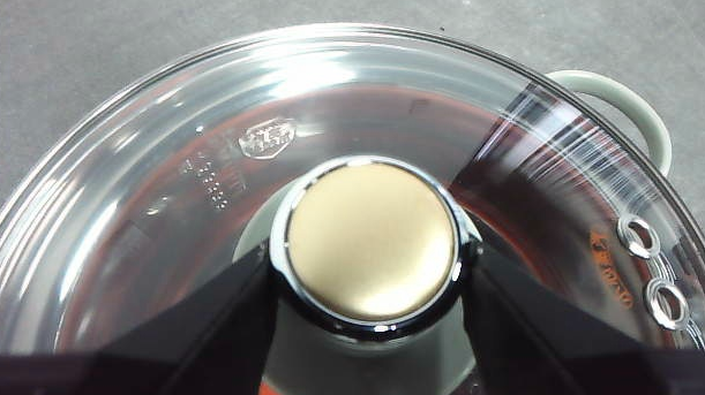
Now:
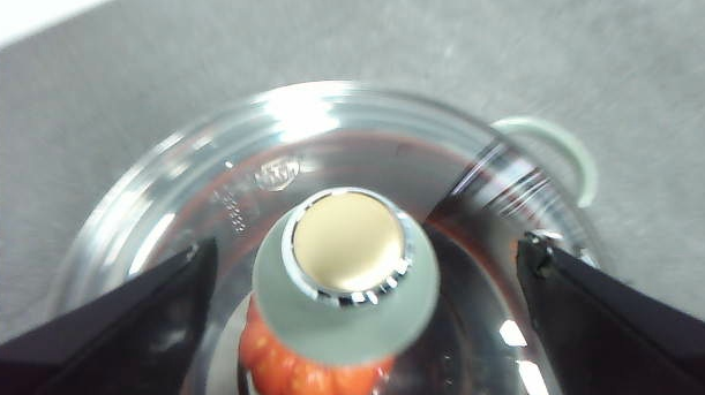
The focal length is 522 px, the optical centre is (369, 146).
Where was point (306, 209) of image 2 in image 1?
[307, 187]
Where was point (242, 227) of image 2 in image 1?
[225, 204]
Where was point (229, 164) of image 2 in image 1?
[200, 128]
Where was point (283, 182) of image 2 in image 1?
[275, 148]
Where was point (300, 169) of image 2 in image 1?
[297, 133]
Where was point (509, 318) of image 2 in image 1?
hidden
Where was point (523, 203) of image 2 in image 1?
[586, 178]
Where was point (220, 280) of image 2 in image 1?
[198, 271]
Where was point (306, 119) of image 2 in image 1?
[305, 69]
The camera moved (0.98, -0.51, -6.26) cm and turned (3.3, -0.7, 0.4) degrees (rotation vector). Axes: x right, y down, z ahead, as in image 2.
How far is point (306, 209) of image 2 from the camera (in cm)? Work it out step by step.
In image 1: (307, 187)
Lens distortion: small
With the camera's turn undone = (307, 187) rotated by (-3.3, 0.7, -0.4) degrees = (313, 218)
Disparity in y = 218 − 209 = 9 px, too small to triangulate
Depth by eye ≈ 20.0 cm
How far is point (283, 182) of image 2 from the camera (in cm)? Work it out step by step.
In image 1: (275, 148)
Lens distortion: small
With the camera's turn undone = (275, 148) rotated by (-3.3, 0.7, -0.4) degrees = (282, 179)
Disparity in y = 179 − 182 = -3 px, too small to triangulate
Depth by eye ≈ 29.5 cm
